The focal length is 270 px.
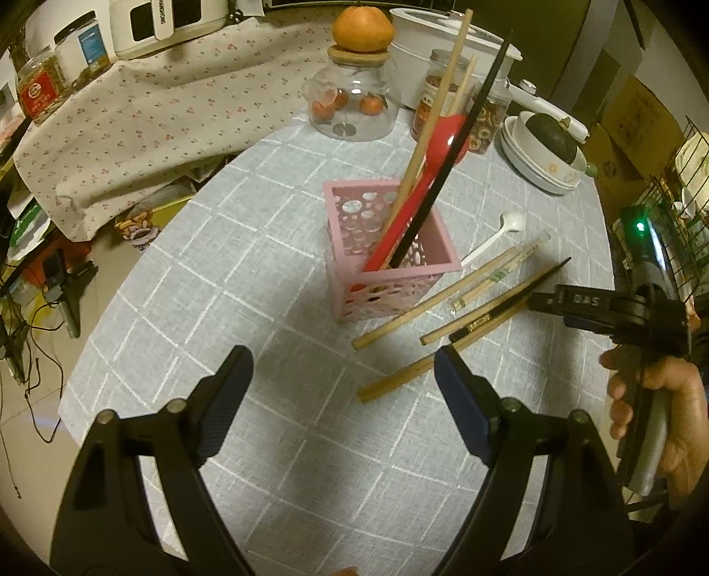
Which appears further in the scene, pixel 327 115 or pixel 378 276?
pixel 327 115

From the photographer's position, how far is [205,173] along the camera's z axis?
20.92 inches

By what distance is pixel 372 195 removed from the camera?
0.187 m

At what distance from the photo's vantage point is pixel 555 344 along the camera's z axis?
24.0 cm

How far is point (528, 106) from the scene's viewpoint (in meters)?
0.339

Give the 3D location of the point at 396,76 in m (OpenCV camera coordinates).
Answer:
(0.091, -0.339, 0.358)

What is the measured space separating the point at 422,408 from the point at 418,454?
43mm

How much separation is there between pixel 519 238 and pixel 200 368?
39.3 centimetres

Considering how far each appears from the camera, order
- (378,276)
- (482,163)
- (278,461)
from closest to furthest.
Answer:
1. (378,276)
2. (278,461)
3. (482,163)

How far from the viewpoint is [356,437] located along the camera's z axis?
199 millimetres

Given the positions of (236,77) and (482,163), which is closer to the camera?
(482,163)

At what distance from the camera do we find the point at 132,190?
0.424m

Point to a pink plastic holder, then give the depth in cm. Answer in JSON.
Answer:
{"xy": [441, 241], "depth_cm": 16.9}

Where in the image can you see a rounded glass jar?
[354,102]

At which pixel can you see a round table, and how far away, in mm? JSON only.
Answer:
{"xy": [265, 248], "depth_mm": 269}

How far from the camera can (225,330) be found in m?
0.231

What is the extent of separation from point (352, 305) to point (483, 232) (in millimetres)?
209

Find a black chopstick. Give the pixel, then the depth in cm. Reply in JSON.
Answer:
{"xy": [450, 157], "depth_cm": 15.1}

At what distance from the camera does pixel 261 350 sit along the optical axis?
226 millimetres

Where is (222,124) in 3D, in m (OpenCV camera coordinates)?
(-0.240, -0.310, 0.445)

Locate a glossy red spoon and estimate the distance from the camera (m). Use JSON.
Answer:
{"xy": [420, 195], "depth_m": 0.176}

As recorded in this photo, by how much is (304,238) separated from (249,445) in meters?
0.206
